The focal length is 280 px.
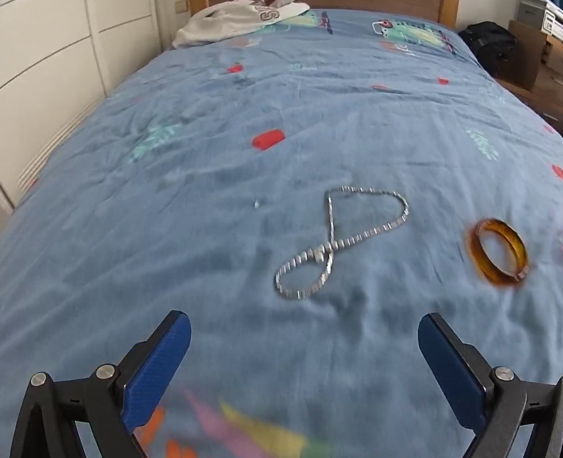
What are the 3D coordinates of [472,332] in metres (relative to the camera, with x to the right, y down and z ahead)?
(0.152, 0.084, 0.172)

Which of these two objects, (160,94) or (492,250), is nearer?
(492,250)

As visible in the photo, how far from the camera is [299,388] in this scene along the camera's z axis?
0.163 meters

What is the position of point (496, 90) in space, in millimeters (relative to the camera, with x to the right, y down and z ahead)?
(669, -451, 597)

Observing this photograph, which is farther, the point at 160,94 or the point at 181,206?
the point at 160,94

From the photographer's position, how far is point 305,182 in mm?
291

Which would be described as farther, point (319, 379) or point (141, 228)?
point (141, 228)

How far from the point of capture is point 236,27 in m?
0.922

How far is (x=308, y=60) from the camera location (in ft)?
2.022

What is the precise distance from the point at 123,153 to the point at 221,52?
0.578 metres

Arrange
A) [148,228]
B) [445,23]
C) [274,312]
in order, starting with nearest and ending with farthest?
[274,312], [148,228], [445,23]

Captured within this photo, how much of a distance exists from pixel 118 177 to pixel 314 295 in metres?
0.305

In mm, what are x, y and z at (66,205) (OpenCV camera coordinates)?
(-310, -35, 307)

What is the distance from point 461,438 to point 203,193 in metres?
0.328

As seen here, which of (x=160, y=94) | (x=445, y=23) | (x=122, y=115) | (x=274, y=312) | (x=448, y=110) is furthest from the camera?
(x=445, y=23)

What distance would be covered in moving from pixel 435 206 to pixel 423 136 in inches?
6.26

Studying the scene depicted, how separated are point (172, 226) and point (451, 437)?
11.92 inches

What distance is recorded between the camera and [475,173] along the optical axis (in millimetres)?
298

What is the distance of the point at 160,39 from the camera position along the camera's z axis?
1366 millimetres

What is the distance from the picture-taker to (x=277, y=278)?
218 mm

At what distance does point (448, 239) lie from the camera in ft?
0.755

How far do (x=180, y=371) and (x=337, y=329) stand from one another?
0.394ft

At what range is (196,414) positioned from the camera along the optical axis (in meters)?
0.153
